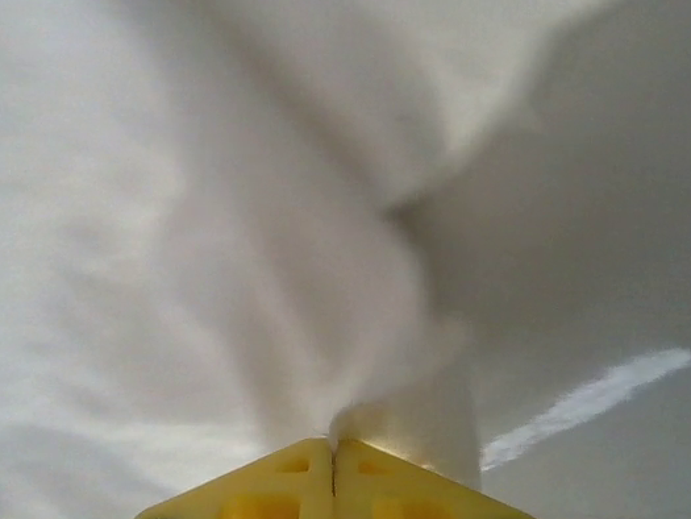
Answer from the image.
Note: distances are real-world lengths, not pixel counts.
The direct distance between the point at [327, 472] and the point at [224, 169] works out to 6.7 cm.
Measured from the camera, the point at [510, 494] is 11.4 cm away.
Between the point at [1, 291] and the point at [295, 241], the more distant from the lens is the point at [1, 291].
distance from the point at [510, 494] to the point at [675, 376] is roughly 4.5 cm
